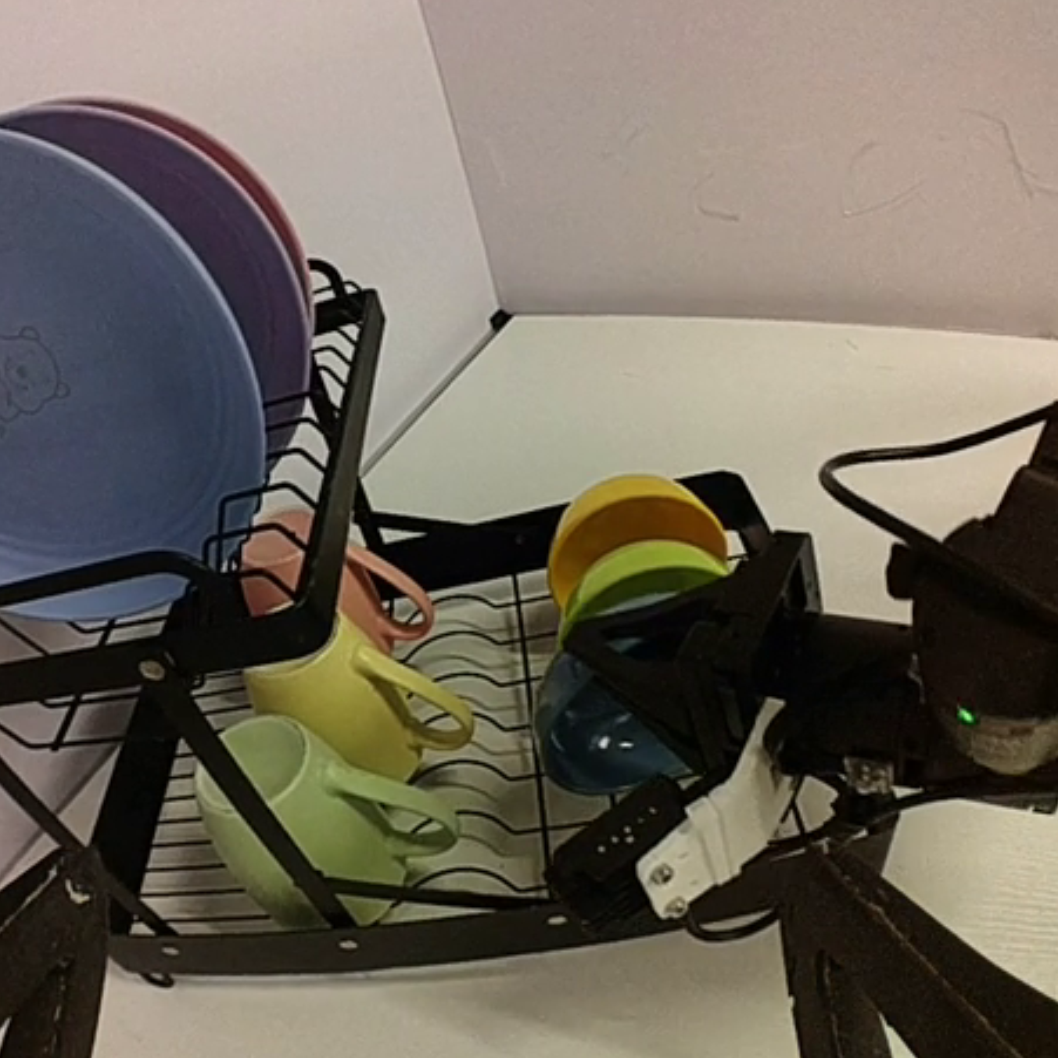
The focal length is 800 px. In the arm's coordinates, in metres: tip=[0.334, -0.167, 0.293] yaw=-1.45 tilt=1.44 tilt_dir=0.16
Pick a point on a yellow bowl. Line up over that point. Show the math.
Yellow bowl: pixel (639, 507)
Going straight down, the gripper lands: below the picture
Gap right in the picture ≈ 0.061 m
Gap up in the picture ≈ 0.321 m
Picture right, in the arm's axes = (cos(yaw), sin(yaw)) = (cos(-1.45), sin(-1.45)) = (0.121, -0.993)
Picture up, in the arm's axes = (-sin(yaw), cos(yaw)) = (0.993, 0.121)
Move = gap right × picture right + gap up × picture up = 0.061 × (0.121, -0.993) + 0.321 × (0.993, 0.121) = (0.326, -0.022) m
Target = tip + move = (0.334, -0.167) + (0.326, -0.022) = (0.660, -0.189) m
Distance to move = √(0.326² + (-0.022)²) = 0.327 m
Lined up to begin with (within 0.02 m)? 0.327 ≥ 0.02, so no
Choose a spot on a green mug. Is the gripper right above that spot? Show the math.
Green mug: pixel (331, 803)
Going straight down, the gripper lands: below the picture
Gap right in the picture ≈ -0.103 m
Gap up in the picture ≈ 0.155 m
Picture right, in the arm's axes = (cos(yaw), sin(yaw)) = (cos(-1.45), sin(-1.45)) = (0.121, -0.993)
Picture up, in the arm's axes = (-sin(yaw), cos(yaw)) = (0.993, 0.121)
Move = gap right × picture right + gap up × picture up = -0.103 × (0.121, -0.993) + 0.155 × (0.993, 0.121) = (0.141, 0.121) m
Target = tip + move = (0.334, -0.167) + (0.141, 0.121) = (0.475, -0.046) m
Distance to move = √(0.141² + 0.121²) = 0.186 m
Lined up (within 0.02 m)? 0.186 ≥ 0.02, so no
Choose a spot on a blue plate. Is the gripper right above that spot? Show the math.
Blue plate: pixel (12, 390)
Going straight down, the gripper lands: below the picture
Gap right in the picture ≈ -0.154 m
Gap up in the picture ≈ 0.188 m
Picture right, in the arm's axes = (cos(yaw), sin(yaw)) = (cos(-1.45), sin(-1.45)) = (0.121, -0.993)
Picture up, in the arm's axes = (-sin(yaw), cos(yaw)) = (0.993, 0.121)
Move = gap right × picture right + gap up × picture up = -0.154 × (0.121, -0.993) + 0.188 × (0.993, 0.121) = (0.168, 0.176) m
Target = tip + move = (0.334, -0.167) + (0.168, 0.176) = (0.502, 0.009) m
Distance to move = √(0.168² + 0.176²) = 0.243 m
Lined up (within 0.02 m)? 0.243 ≥ 0.02, so no
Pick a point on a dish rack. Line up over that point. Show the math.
Dish rack: pixel (34, 695)
Going straight down, the gripper lands: below the picture
Gap right in the picture ≈ -0.156 m
Gap up in the picture ≈ 0.113 m
Picture right, in the arm's axes = (cos(yaw), sin(yaw)) = (cos(-1.45), sin(-1.45)) = (0.121, -0.993)
Picture up, in the arm's axes = (-sin(yaw), cos(yaw)) = (0.993, 0.121)
Move = gap right × picture right + gap up × picture up = -0.156 × (0.121, -0.993) + 0.113 × (0.993, 0.121) = (0.093, 0.169) m
Target = tip + move = (0.334, -0.167) + (0.093, 0.169) = (0.427, 0.002) m
Distance to move = √(0.093² + 0.169²) = 0.193 m
Lined up to begin with (within 0.02 m)? 0.193 ≥ 0.02, so no
